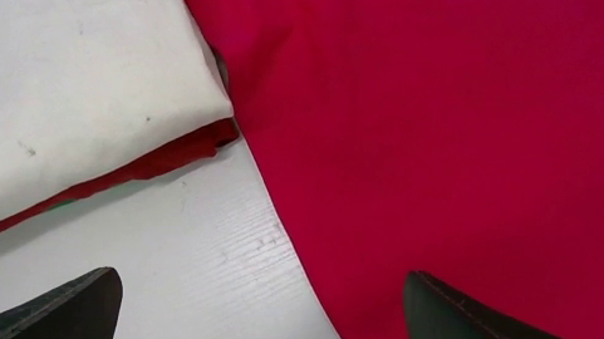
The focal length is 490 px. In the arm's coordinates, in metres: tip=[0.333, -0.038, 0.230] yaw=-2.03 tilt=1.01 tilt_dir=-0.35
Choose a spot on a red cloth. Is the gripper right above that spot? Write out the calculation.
Red cloth: at (457, 87)
Spot straight below the gripper: (322, 279)
Offset right in the picture ≈ 0.098 m
Offset up in the picture ≈ 0.134 m
Picture right, in the arm's axes = (cos(yaw), sin(yaw)) = (cos(-2.03), sin(-2.03)) = (-0.443, -0.896)
Picture up, in the arm's axes = (-sin(yaw), cos(yaw)) = (0.896, -0.443)
Move = offset right * picture right + offset up * picture up = 0.098 * (-0.443, -0.896) + 0.134 * (0.896, -0.443) = (0.077, -0.147) m
Target = tip + move = (0.333, -0.038) + (0.077, -0.147) = (0.410, -0.185) m
Distance to move = sqrt(0.077^2 + (-0.147)^2) = 0.166 m
Lined up (within 0.02 m)? 0.166 >= 0.02, so no
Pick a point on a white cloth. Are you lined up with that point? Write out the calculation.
White cloth: at (45, 59)
Spot straight below the gripper: (322, 279)
Offset right in the picture ≈ -0.168 m
Offset up in the picture ≈ 0.140 m
Picture right, in the arm's axes = (cos(yaw), sin(yaw)) = (cos(-2.03), sin(-2.03)) = (-0.443, -0.896)
Picture up, in the arm's axes = (-sin(yaw), cos(yaw)) = (0.896, -0.443)
Move = offset right * picture right + offset up * picture up = -0.168 * (-0.443, -0.896) + 0.140 * (0.896, -0.443) = (0.200, 0.089) m
Target = tip + move = (0.333, -0.038) + (0.200, 0.089) = (0.533, 0.051) m
Distance to move = sqrt(0.200^2 + 0.089^2) = 0.219 m
Lined up (within 0.02 m)? 0.219 >= 0.02, so no
